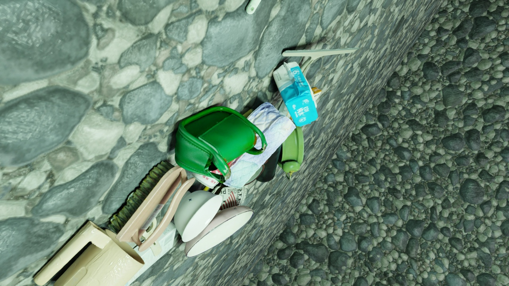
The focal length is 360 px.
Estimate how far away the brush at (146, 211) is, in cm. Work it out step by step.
Opposite edges: (184, 169), (125, 242)
Physical size across the view ≈ 15.1 cm
Size in pixels = √((184 − 125)² + (242 − 169)²) = 94 px
Depth = focal length × physical size / size in pixels = 360 × 15.1 / 94 = 57.8 cm
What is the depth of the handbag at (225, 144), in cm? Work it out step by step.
Opposite edges: (175, 144), (267, 144)
Physical size across the view ≈ 15.0 cm
Size in pixels = 267 − 175 = 92 px
Depth = focal length × physical size / size in pixels = 360 × 15.0 / 92 = 58.7 cm
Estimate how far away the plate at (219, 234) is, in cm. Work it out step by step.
Opposite edges: (185, 256), (247, 206)
Physical size across the view ≈ 19.1 cm
Size in pixels = √((247 − 185)² + (256 − 206)²) = 80 px
Depth = focal length × physical size / size in pixels = 360 × 19.1 / 80 = 86.0 cm
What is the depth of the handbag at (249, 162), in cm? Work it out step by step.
Opposite edges: (283, 115), (224, 184)
Physical size across the view ≈ 19.4 cm
Size in pixels = √((283 − 224)² + (184 − 115)²) = 91 px
Depth = focal length × physical size / size in pixels = 360 × 19.4 / 91 = 76.7 cm
